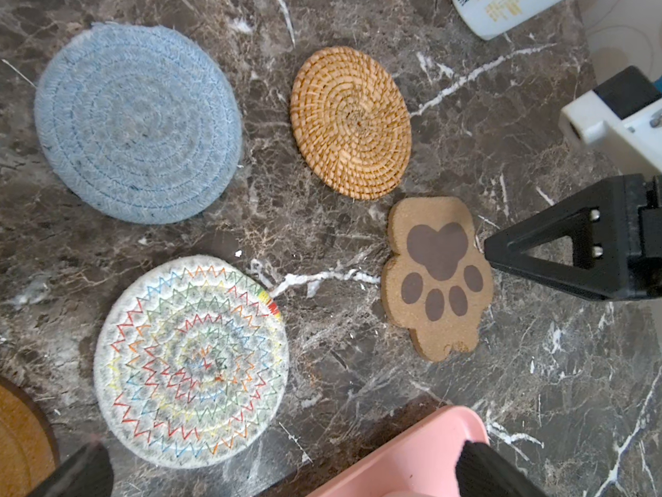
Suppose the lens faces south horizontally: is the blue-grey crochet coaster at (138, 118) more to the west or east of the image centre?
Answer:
east
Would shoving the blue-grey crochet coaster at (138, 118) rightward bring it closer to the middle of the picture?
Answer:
yes
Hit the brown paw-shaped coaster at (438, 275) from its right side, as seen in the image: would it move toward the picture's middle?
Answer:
yes
